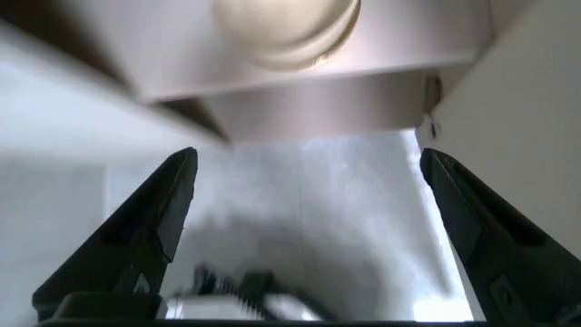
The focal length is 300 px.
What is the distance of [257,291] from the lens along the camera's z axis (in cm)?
49.7

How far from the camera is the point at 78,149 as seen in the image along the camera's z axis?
542mm

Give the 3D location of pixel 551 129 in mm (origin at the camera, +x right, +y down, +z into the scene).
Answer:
(183, -23, 205)

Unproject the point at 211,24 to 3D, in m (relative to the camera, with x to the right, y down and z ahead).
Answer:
(-0.098, -0.177, 0.383)

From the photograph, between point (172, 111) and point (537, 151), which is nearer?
point (537, 151)

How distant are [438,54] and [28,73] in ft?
1.282

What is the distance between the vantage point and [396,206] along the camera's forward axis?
2.273ft

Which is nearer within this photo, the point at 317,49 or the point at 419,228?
the point at 317,49

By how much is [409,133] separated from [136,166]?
0.741 m

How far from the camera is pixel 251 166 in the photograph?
77.9 cm

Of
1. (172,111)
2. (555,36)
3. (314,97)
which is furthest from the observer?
(314,97)

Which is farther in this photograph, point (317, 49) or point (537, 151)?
point (317, 49)

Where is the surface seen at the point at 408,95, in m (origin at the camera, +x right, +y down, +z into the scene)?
(0.234, -0.129, 0.576)

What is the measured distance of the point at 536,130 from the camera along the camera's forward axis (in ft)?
0.727

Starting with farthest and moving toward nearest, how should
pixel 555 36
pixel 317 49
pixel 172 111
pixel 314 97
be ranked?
1. pixel 314 97
2. pixel 172 111
3. pixel 317 49
4. pixel 555 36

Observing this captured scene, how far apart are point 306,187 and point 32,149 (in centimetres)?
55.0

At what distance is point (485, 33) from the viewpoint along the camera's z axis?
28.0 cm

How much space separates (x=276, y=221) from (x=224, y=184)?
0.168 meters

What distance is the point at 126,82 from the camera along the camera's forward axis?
1.252 ft

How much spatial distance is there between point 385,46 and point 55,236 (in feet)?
2.677

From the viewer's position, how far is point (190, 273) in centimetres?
77.9

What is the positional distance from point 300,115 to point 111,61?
1.144 feet

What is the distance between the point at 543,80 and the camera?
204 millimetres
